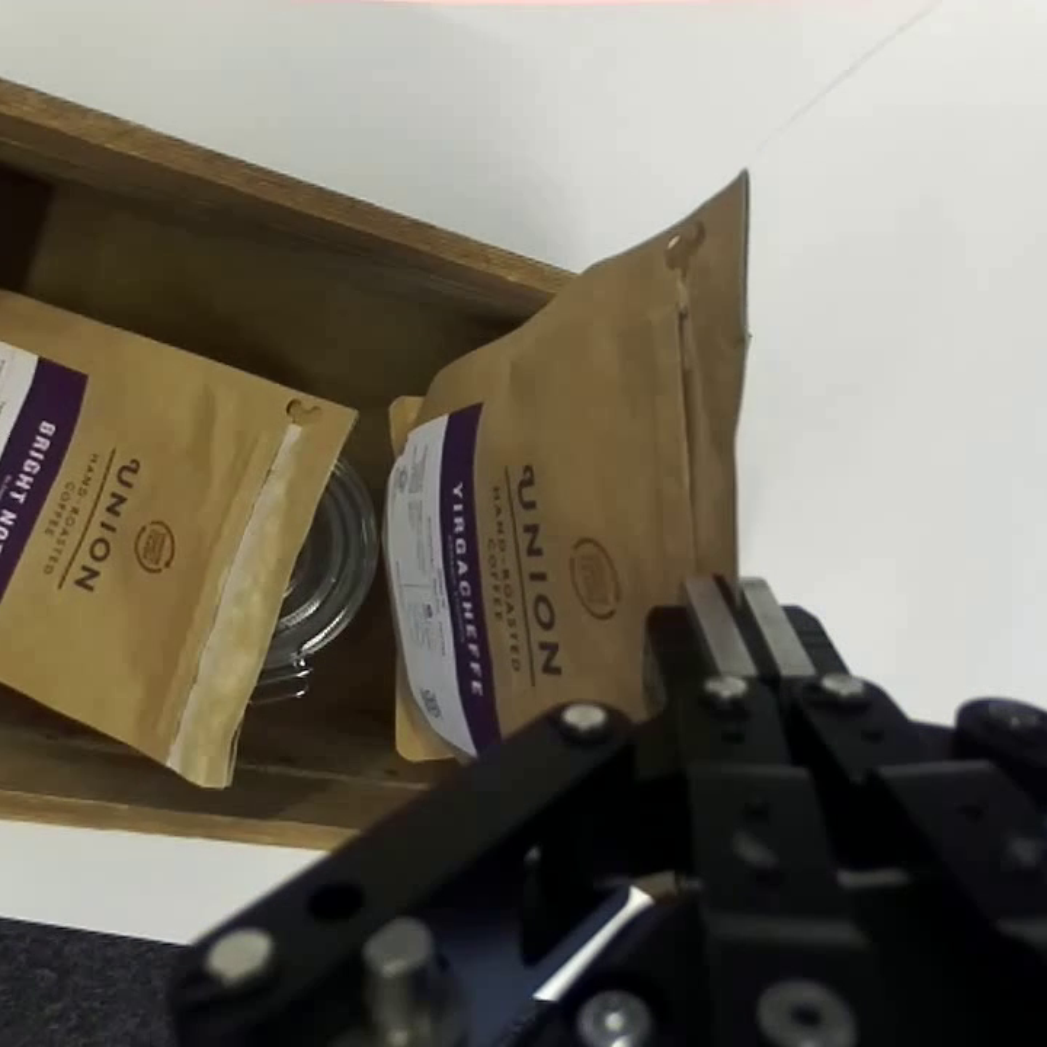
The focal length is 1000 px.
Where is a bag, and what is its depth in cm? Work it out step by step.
Pixel: (98, 470)
Endpoints: (23, 691), (144, 339)
Apparent size = sqrt((144 - 23)**2 + (691 - 339)**2) = 372 px
True size ~ 12.5 cm
Distance from the camera = focal length * true size / apparent size = 1000 * 12.5 / 372 = 33.6 cm
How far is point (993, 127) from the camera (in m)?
0.57
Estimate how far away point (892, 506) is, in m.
0.58
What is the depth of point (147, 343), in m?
0.34
